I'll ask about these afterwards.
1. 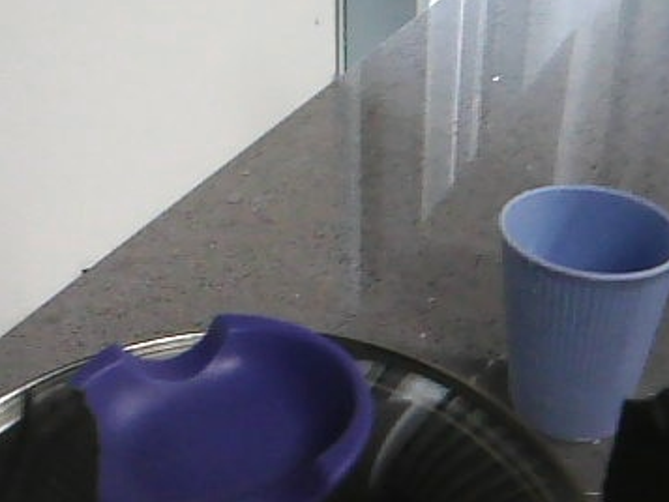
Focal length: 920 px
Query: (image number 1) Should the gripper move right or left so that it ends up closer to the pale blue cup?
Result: right
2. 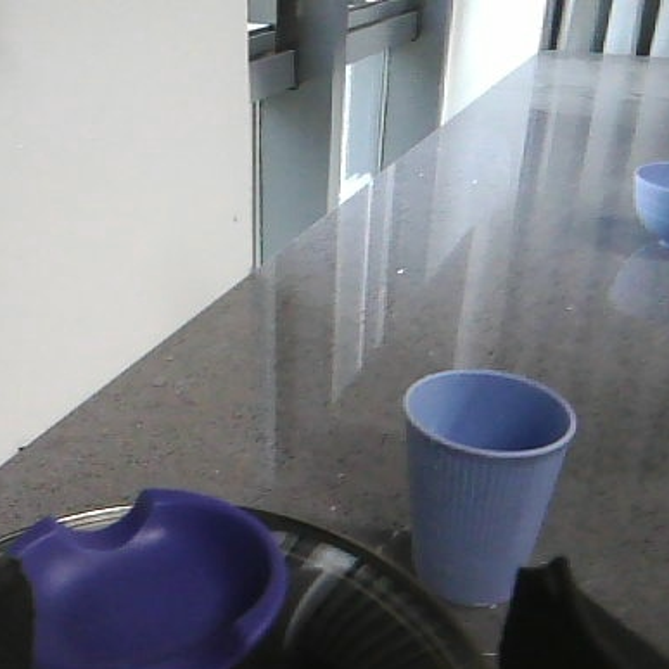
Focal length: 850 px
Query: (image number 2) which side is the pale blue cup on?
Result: right
